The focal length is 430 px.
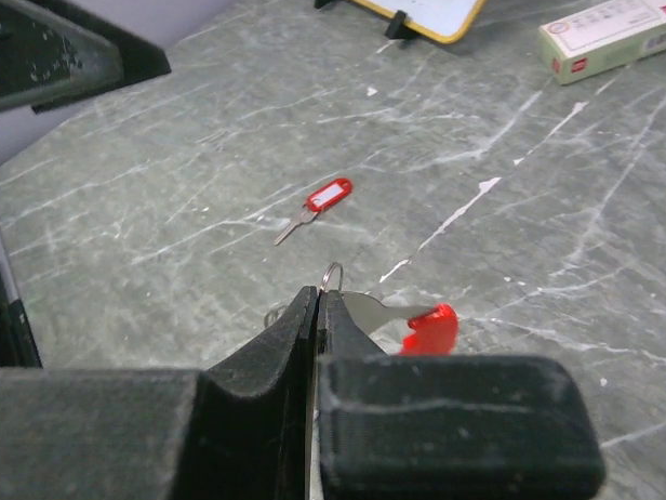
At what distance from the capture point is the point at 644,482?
0.250 metres

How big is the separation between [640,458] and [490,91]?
33.5cm

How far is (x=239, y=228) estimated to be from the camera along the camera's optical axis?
422mm

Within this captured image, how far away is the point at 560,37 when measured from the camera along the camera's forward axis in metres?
0.389

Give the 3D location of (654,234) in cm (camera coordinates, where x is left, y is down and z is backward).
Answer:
(-24.5, -1.2, -31.7)

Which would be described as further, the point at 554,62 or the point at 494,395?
the point at 554,62

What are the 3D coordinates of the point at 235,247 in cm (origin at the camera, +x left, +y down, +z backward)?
(9.5, -0.3, -41.3)

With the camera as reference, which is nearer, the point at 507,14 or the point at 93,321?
the point at 93,321

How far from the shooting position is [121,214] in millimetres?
475

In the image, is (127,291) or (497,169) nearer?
(497,169)

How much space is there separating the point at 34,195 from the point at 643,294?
653mm

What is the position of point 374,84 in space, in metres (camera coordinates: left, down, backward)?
(-0.047, -0.185, -0.472)

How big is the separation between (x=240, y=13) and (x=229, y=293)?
0.453 meters

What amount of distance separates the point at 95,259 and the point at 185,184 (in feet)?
0.403

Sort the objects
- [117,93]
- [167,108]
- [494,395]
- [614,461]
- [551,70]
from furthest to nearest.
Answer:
[117,93], [167,108], [551,70], [614,461], [494,395]

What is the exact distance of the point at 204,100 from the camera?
0.538 m

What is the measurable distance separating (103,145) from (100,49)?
1.466ft

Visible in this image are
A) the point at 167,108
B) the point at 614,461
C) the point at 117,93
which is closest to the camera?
the point at 614,461

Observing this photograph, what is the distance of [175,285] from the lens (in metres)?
0.409

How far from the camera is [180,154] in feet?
1.639

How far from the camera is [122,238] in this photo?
0.457 meters

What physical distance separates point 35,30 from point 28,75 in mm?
16

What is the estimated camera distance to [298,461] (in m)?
0.075
